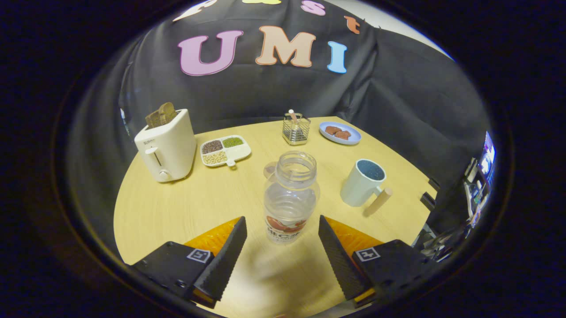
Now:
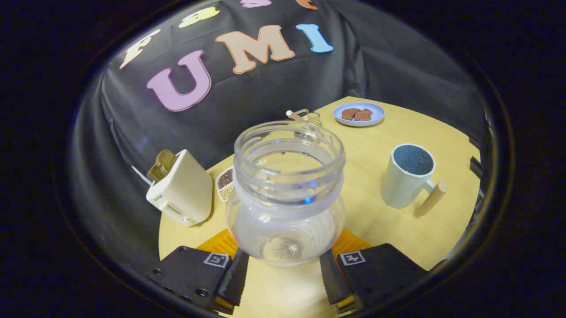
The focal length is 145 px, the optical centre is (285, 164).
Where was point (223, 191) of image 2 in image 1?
[207, 156]
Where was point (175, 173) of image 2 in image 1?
[175, 124]
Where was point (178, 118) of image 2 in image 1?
[185, 81]
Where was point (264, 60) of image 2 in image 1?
[284, 61]
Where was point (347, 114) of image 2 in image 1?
[330, 130]
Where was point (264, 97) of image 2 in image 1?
[267, 92]
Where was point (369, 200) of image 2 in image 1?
[329, 193]
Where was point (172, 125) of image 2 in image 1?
[177, 85]
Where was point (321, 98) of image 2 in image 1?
[312, 109]
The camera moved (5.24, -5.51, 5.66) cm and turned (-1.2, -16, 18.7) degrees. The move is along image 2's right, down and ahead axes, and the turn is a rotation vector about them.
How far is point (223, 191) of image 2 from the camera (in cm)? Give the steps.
Same point in image 1: (207, 156)
Lens distortion: too large to triangulate
Depth ≈ 36.0 cm
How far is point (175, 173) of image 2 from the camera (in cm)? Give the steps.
Same point in image 1: (175, 124)
Lens distortion: too large to triangulate
Depth ≈ 25.8 cm
